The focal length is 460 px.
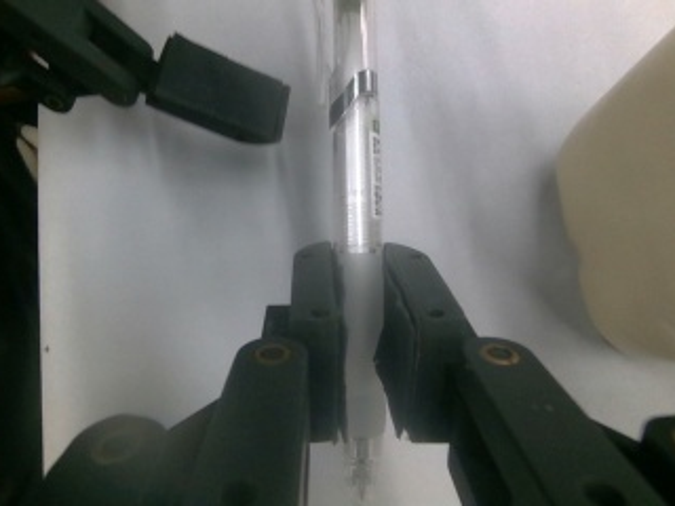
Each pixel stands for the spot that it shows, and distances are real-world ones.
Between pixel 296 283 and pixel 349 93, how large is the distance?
36 millimetres

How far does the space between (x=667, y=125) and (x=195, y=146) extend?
0.465 ft

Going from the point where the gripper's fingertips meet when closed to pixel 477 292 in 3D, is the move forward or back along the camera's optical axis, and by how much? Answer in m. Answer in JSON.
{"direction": "forward", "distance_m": 0.044}

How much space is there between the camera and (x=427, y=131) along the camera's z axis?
17.0cm

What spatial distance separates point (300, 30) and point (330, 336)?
0.15 meters

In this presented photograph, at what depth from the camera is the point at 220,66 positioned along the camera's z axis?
13.6cm

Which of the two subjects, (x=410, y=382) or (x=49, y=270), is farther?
(x=49, y=270)

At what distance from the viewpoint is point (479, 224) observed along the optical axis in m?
0.16

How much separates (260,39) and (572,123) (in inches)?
4.80

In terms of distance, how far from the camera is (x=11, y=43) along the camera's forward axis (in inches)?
4.47

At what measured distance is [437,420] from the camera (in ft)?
0.25

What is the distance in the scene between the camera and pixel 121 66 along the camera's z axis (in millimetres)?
121

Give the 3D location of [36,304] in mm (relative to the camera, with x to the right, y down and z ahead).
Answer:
(-158, 27, 232)

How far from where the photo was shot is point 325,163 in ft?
0.55

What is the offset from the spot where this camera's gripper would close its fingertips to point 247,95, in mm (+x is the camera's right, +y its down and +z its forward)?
(-31, -55, 27)

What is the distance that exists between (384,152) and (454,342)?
0.11m

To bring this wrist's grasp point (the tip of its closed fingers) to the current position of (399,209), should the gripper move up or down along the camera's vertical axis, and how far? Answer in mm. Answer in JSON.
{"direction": "up", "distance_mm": 22}

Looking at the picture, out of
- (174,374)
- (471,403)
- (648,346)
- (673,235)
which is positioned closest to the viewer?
(471,403)

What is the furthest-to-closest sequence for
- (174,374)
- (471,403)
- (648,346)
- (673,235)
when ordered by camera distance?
(174,374), (648,346), (673,235), (471,403)

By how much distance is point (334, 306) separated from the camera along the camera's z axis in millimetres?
78

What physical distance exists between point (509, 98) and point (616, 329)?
9.0 cm

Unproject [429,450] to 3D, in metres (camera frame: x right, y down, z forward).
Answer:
(0.029, 0.062, 0.146)

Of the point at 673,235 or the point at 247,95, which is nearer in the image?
the point at 673,235

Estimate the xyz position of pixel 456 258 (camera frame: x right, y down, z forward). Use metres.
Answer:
(0.041, 0.002, 0.159)

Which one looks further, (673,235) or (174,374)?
(174,374)

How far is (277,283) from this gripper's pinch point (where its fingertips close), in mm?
51

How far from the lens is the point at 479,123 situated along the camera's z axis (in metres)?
0.17
